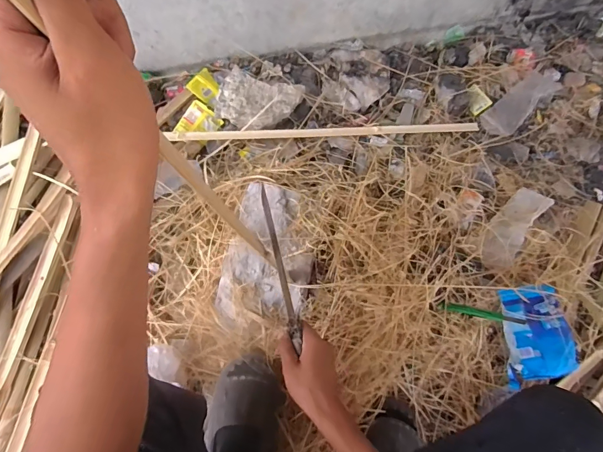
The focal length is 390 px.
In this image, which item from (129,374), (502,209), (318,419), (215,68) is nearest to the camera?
(129,374)

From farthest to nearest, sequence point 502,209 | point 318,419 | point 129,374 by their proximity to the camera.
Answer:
point 502,209 > point 318,419 > point 129,374

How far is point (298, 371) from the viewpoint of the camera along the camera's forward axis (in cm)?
51.2

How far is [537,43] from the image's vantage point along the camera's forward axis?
1253 millimetres

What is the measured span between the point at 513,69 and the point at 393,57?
1.246ft

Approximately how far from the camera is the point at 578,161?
109.2 cm

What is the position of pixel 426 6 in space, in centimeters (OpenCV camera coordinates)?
(37.5, -65.6, 116.0)

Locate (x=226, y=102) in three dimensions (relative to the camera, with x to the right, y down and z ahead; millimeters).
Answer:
(-202, -335, 1055)

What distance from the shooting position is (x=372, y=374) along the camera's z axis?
77.6 centimetres

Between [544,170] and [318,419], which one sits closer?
[318,419]

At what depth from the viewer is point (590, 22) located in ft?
4.18

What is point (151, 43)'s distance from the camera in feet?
3.50

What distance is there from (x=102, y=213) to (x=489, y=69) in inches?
52.53

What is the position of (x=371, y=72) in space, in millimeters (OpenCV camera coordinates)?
(216, -474, 1196)

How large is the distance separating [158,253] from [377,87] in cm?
79.5

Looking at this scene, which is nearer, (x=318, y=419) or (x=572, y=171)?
(x=318, y=419)

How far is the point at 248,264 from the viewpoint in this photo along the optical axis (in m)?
0.87

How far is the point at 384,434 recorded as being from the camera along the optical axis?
763 mm

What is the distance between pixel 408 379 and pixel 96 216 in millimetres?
765

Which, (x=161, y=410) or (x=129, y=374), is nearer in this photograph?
(x=129, y=374)

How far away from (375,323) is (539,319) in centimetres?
35.3

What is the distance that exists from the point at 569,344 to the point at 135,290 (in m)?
0.87

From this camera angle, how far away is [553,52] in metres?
1.25
